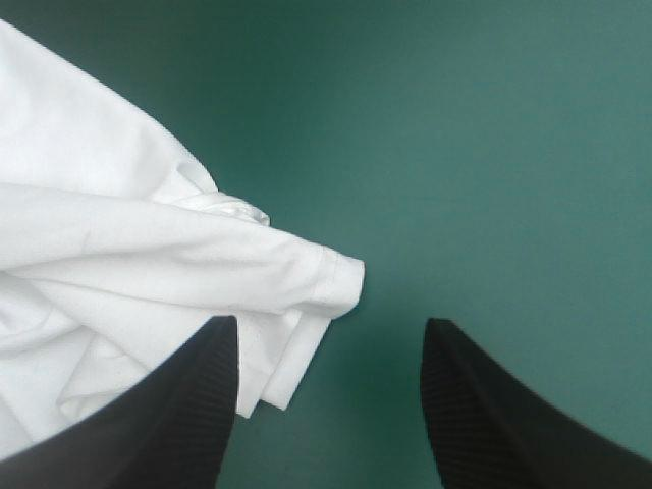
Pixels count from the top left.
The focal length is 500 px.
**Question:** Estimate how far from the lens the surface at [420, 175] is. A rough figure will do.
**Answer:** 25 cm

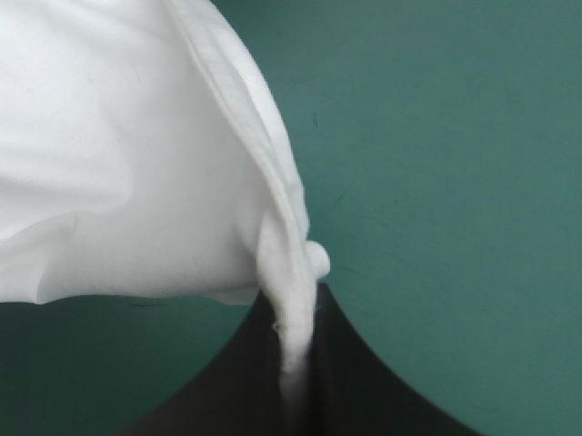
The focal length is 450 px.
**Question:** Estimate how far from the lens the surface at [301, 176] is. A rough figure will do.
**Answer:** 29 cm

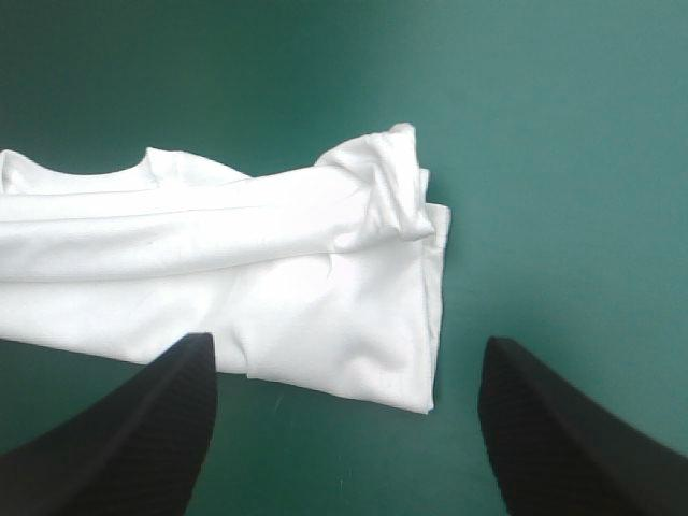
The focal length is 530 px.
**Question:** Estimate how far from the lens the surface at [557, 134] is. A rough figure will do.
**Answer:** 30 cm

